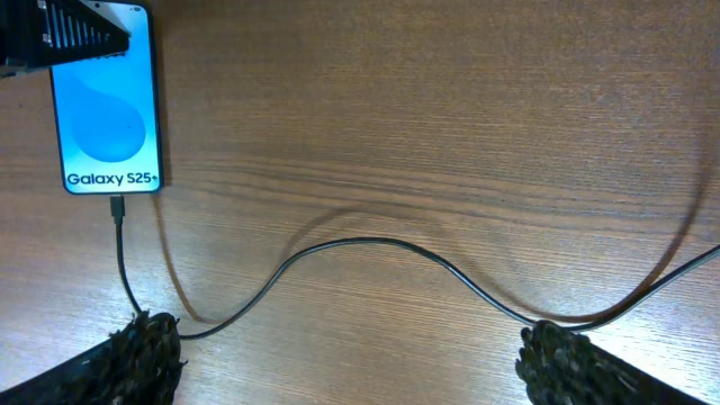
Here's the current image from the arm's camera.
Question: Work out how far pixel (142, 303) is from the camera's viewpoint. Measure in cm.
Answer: Approx. 35.6 centimetres

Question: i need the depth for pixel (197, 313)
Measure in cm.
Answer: Approx. 34.1 centimetres

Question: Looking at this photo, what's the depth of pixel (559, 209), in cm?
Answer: Approx. 25.4 centimetres

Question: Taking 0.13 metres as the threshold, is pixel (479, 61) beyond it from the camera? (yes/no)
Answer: Yes

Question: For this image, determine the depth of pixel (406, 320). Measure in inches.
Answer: Approx. 11.5 inches

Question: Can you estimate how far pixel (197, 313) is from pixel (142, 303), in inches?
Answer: Approx. 2.5 inches

